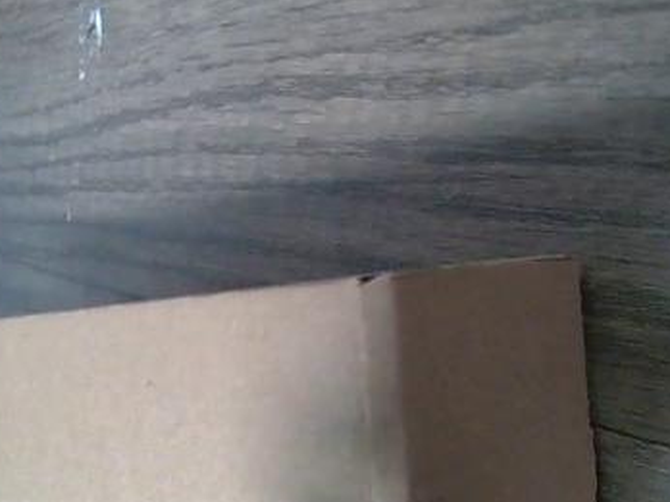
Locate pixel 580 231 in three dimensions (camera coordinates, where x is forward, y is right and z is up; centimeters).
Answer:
(13.1, 4.3, 0.3)

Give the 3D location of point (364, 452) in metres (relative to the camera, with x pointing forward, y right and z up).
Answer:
(0.095, 0.004, -0.026)

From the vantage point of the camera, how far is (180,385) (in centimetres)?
12.4

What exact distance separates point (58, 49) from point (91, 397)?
0.520 ft

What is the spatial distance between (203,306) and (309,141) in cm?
7.0

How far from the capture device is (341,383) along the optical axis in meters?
0.097

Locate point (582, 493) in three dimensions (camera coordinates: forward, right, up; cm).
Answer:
(12.3, 4.2, -4.1)

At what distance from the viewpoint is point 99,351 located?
14.3 centimetres

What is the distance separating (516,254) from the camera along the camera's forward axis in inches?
5.51

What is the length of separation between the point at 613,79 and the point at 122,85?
0.156 metres

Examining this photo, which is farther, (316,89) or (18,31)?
(18,31)

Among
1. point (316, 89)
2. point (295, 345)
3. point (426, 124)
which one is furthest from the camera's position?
point (316, 89)

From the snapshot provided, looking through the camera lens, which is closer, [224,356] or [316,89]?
[224,356]

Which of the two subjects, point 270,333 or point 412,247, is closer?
point 270,333

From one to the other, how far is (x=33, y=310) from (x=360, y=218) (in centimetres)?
17.1

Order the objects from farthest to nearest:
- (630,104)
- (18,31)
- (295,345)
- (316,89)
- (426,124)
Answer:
1. (18,31)
2. (316,89)
3. (426,124)
4. (630,104)
5. (295,345)

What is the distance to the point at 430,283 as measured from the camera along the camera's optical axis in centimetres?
9.9

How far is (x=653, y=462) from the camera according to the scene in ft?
0.400

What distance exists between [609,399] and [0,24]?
0.872 ft

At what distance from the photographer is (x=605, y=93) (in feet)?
0.421

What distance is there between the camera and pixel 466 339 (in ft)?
0.337

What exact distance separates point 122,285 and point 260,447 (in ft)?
0.467

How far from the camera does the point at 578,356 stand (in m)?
0.126
